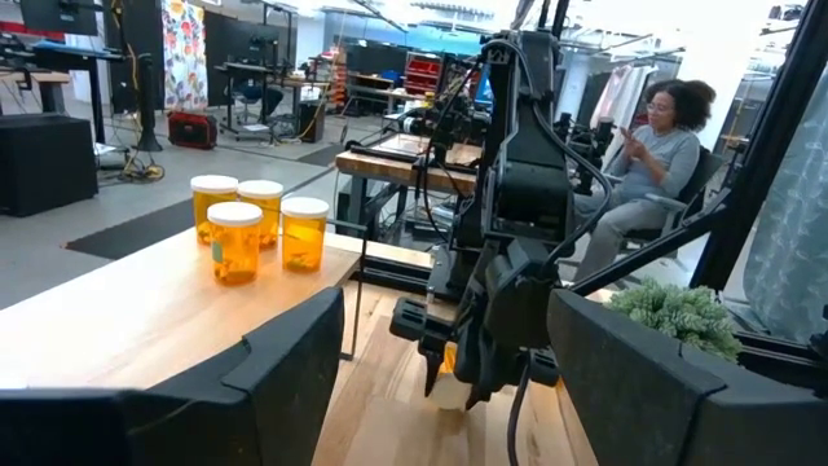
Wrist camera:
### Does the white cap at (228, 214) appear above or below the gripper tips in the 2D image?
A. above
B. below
A

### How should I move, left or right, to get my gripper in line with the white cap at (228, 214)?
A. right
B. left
B

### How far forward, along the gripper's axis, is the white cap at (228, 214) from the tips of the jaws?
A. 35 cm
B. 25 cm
B

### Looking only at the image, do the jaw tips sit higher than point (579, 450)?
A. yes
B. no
A

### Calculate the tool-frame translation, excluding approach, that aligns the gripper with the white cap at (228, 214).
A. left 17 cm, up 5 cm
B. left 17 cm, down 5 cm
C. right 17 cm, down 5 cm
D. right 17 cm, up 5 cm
B

